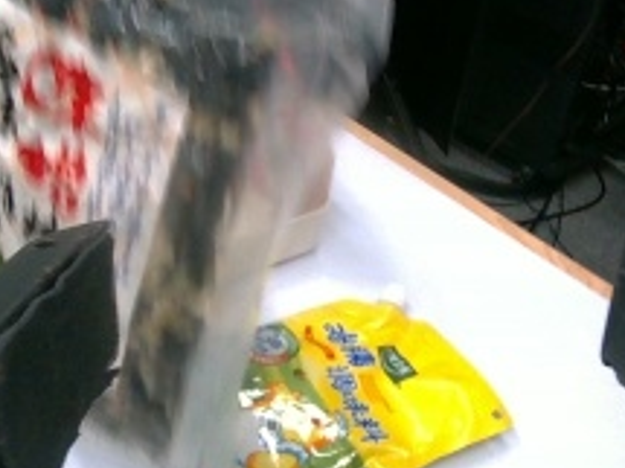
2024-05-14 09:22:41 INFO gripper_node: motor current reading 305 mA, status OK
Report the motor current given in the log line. 305 mA
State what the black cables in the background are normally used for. They are normally used to carry power or data to electronic equipment.
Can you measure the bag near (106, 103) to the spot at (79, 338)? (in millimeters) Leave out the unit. 115
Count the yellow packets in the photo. One
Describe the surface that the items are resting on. They are on a white tabletop with a light brown, wood-coloured edge.
